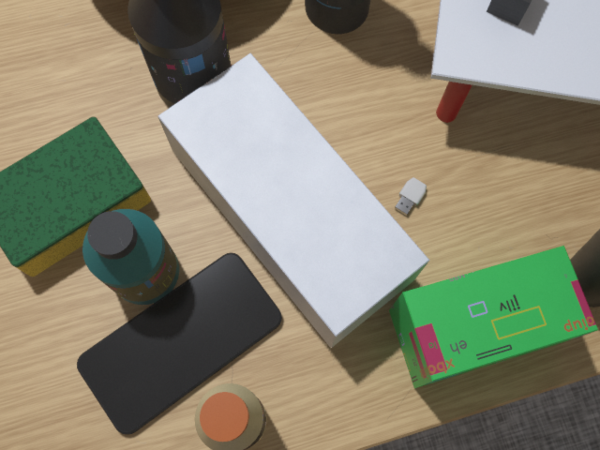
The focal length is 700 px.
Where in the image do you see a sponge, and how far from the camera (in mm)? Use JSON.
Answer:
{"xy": [56, 196], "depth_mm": 556}

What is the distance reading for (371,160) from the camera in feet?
2.00

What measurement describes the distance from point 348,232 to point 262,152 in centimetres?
9.0

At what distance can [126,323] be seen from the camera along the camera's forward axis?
56.0 centimetres

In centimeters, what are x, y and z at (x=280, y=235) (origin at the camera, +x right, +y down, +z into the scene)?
(-1.4, 0.8, 51.6)

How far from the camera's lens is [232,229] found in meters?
0.59

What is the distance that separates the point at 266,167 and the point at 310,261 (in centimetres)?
8.0

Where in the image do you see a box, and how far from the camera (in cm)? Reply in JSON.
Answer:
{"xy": [292, 199], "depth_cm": 52.5}

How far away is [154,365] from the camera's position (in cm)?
55.0

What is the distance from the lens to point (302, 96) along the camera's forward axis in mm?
627

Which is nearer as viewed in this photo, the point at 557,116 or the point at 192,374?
the point at 192,374

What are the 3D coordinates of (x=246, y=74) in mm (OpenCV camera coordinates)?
(-42, -118, 554)

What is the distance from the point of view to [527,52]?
0.55 meters

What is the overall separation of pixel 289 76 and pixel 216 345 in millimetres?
247

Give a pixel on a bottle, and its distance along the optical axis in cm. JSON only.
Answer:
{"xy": [130, 256], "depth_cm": 48.4}

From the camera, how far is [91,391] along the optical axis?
54.6 cm

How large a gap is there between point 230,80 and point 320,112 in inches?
4.01

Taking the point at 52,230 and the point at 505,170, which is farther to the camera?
the point at 505,170

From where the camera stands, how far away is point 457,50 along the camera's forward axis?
1.790ft

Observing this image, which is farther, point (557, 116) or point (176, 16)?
point (557, 116)
